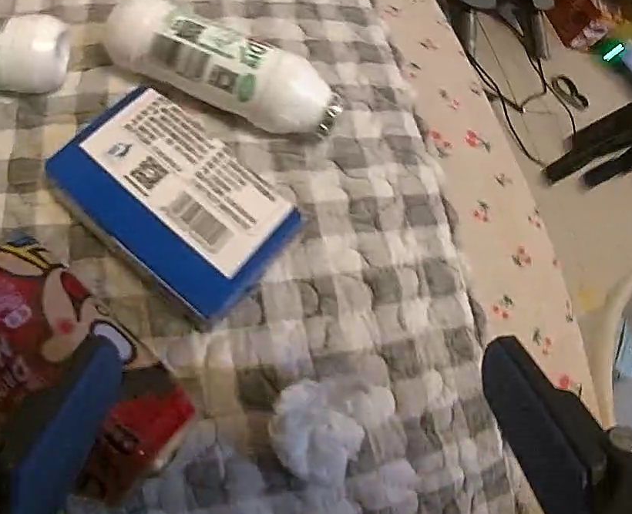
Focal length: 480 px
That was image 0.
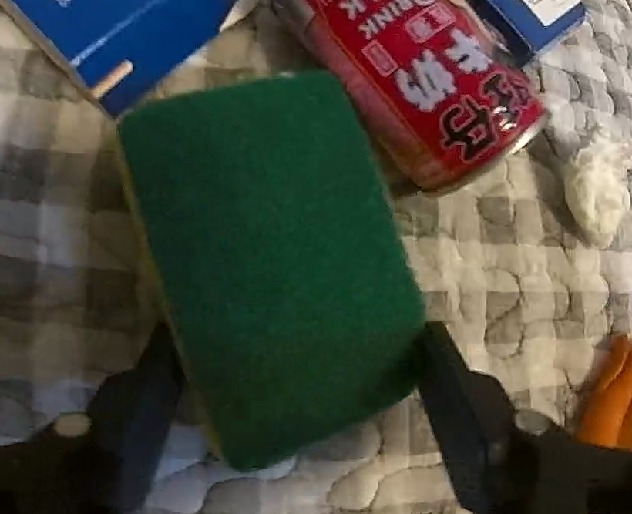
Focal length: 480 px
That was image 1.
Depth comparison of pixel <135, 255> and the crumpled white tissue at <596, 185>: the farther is the crumpled white tissue at <596, 185>.
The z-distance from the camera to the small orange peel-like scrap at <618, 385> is 14.1 cm.
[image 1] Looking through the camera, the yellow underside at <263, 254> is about 10.3 cm away.
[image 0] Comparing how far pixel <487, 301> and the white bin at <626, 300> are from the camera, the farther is the white bin at <626, 300>.
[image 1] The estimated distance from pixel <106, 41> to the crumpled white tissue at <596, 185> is 16.6 cm.
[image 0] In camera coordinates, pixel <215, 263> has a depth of 16.3 cm.
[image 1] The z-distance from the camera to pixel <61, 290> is 11.6 cm.
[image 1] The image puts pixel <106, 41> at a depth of 11.3 cm.
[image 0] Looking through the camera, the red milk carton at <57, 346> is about 12.0 cm away.
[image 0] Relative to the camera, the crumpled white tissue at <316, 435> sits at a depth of 15.8 cm.
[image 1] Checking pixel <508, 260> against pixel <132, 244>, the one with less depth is pixel <132, 244>.
